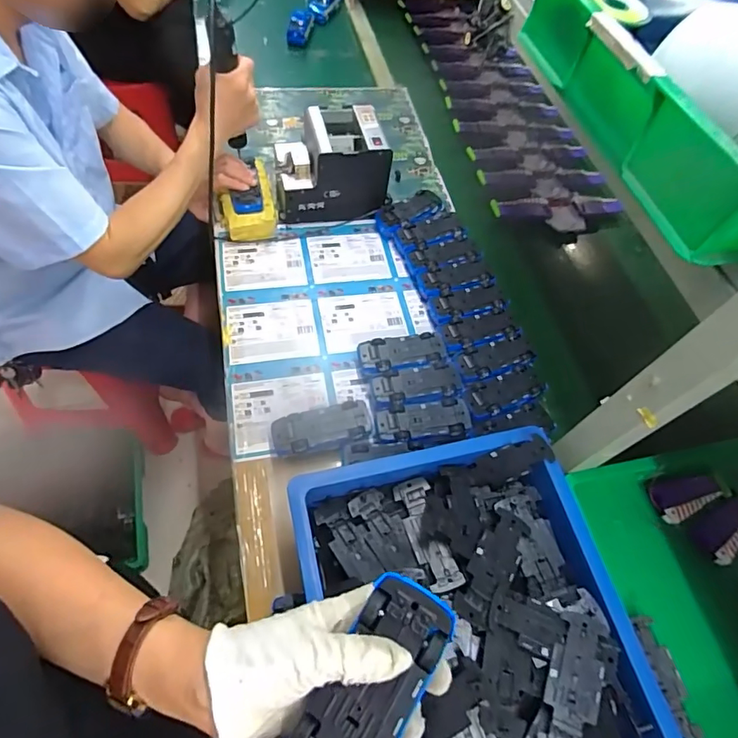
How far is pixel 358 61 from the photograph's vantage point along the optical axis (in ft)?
3.80

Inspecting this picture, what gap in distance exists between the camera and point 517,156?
3.308ft

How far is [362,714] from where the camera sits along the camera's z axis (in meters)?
0.26

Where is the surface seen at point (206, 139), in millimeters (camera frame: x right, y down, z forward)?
(-252, -356, 746)

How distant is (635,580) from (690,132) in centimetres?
50.5

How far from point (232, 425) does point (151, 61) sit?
1.38 meters

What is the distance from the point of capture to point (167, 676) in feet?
0.88

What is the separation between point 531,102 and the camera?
1.12 metres

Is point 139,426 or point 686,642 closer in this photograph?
point 686,642

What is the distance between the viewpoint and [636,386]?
46.3 centimetres

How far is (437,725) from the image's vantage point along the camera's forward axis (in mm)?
438

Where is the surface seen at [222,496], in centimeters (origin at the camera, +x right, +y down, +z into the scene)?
(-34.4, 30.0, 113.6)

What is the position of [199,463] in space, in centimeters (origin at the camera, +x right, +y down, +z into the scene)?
(-46.3, 25.8, 132.5)

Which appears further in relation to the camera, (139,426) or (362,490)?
(139,426)

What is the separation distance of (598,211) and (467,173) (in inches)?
10.57

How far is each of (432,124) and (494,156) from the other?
0.555 ft

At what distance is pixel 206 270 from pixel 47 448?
2.051 ft

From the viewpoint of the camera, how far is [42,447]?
4.052 feet

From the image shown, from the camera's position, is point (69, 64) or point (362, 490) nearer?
point (362, 490)

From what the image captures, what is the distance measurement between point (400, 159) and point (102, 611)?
3.025ft

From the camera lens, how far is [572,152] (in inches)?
40.86

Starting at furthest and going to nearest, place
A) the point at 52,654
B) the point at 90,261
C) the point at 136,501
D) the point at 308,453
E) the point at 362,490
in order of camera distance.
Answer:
the point at 136,501 > the point at 90,261 > the point at 308,453 > the point at 362,490 > the point at 52,654

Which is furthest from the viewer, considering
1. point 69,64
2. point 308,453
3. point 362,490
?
point 69,64
